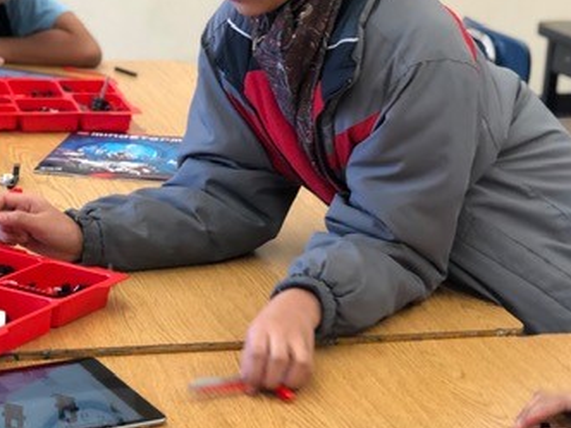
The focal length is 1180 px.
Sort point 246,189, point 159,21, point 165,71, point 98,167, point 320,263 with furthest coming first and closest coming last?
point 159,21 → point 165,71 → point 98,167 → point 246,189 → point 320,263

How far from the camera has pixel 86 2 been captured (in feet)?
14.4

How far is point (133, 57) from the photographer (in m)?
4.50

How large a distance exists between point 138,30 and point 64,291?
317 centimetres

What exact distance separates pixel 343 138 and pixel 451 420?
1.43 ft

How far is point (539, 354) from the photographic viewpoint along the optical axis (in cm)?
142

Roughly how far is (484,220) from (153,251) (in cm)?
45

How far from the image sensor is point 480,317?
153 centimetres

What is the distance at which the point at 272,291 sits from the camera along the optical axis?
58.7 inches

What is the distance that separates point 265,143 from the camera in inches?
66.9

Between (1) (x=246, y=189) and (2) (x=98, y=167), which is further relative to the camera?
(2) (x=98, y=167)

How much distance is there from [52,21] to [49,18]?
0.04 ft

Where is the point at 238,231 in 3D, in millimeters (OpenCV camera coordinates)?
(-68, 25, 1675)

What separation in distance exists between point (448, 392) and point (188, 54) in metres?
3.48

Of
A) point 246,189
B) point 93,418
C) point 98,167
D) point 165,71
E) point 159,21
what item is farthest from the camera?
point 159,21

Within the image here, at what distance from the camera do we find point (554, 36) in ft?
11.8

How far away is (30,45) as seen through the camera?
277 cm

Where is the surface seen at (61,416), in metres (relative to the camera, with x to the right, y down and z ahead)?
(-0.23, 0.21, 1.19)

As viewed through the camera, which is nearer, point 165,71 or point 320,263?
point 320,263

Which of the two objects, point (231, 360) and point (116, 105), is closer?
point (231, 360)

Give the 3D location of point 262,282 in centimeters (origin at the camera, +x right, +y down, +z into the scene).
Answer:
(-3, 9, 162)

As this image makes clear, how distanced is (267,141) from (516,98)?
1.22 feet

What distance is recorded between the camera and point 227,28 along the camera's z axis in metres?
1.65
